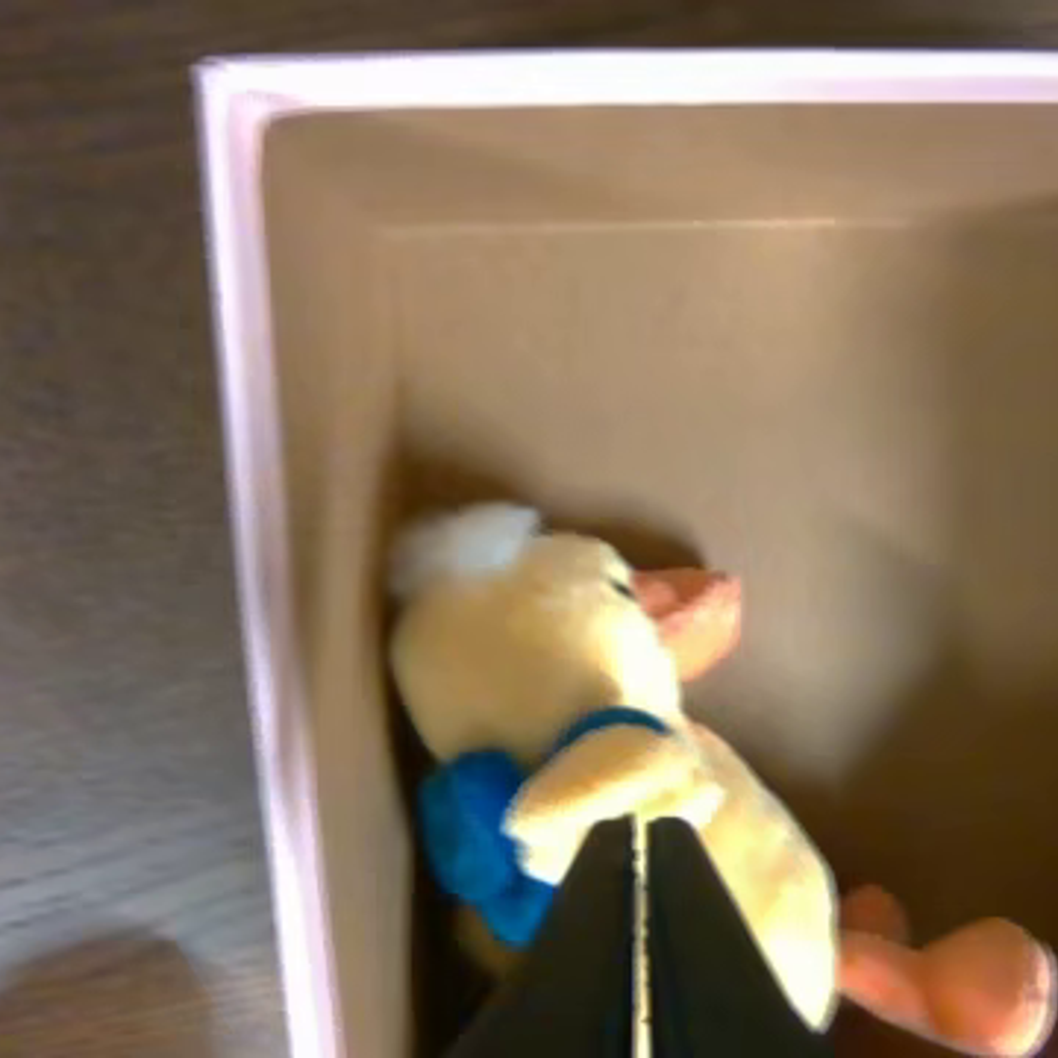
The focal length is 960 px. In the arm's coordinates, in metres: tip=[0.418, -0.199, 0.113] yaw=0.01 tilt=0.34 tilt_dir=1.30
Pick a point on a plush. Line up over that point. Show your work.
Plush: at (551, 642)
Spot straight below the gripper: (605, 677)
Offset right in the image ≈ -0.009 m
Offset up in the image ≈ 0.005 m
Image right, in the arm's axes = (cos(yaw), sin(yaw)) = (cos(0.01), sin(0.01)) = (1.000, 0.010)
Image up, in the arm's axes = (-sin(yaw), cos(yaw)) = (-0.010, 1.000)
Move = offset right × image right + offset up × image up = -0.009 × (1.000, 0.010) + 0.005 × (-0.010, 1.000) = (-0.009, 0.005) m
Goal = tip + move = (0.418, -0.199) + (-0.009, 0.005) = (0.409, -0.194) m
Distance to move = √((-0.009)² + 0.005²) = 0.010 m
Lined up to begin with (within 0.02 m)? 0.010 < 0.02, so yes
